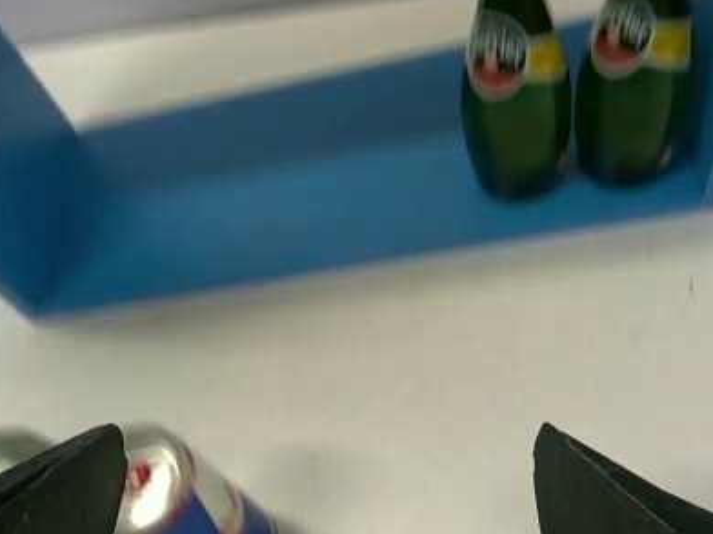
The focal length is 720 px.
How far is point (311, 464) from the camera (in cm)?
44.8
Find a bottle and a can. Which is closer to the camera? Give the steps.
Bottle: at (515, 82), depth ~ 40.5 cm
Can: at (184, 513), depth ~ 31.8 cm
Depths: 31.8 < 40.5
Answer: can
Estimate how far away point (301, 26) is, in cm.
65.8
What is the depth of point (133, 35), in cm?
71.5
